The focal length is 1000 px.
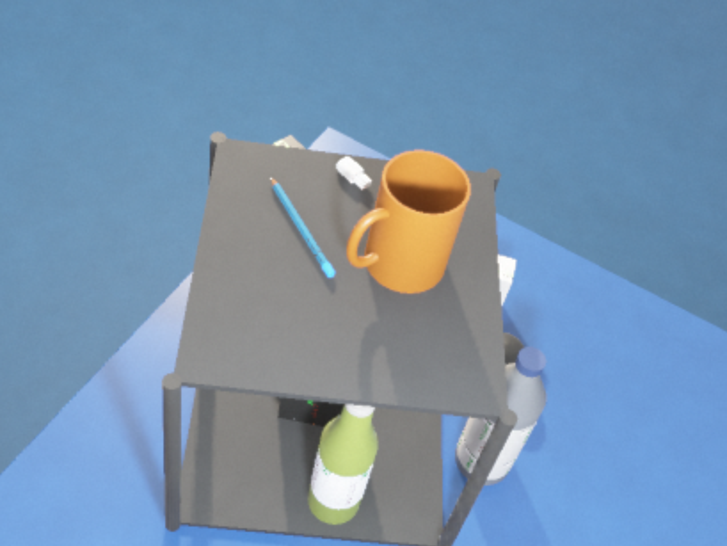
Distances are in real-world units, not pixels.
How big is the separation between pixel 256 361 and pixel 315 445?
0.313 m

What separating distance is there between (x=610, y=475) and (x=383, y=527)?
299mm

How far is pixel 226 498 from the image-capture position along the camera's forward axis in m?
1.132

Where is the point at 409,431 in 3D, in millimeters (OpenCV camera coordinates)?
(56, 193, 1219)

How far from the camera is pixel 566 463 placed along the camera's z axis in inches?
48.47

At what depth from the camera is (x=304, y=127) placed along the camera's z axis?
2.848 meters

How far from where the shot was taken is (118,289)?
241.1cm

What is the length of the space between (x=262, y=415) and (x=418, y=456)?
194 mm

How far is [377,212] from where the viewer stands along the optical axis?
90.3cm

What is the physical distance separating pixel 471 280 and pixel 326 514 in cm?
32.4

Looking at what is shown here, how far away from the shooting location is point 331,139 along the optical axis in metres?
1.522

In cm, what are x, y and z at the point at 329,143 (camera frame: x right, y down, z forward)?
(-5.2, -19.8, 151.7)

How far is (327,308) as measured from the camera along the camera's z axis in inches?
37.50

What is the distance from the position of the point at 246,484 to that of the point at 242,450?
0.043 m

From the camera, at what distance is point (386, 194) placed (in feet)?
2.956

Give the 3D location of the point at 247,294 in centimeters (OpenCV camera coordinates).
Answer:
(-11.0, 2.0, 94.9)

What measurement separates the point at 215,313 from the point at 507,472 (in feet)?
1.476

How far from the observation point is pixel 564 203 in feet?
9.214
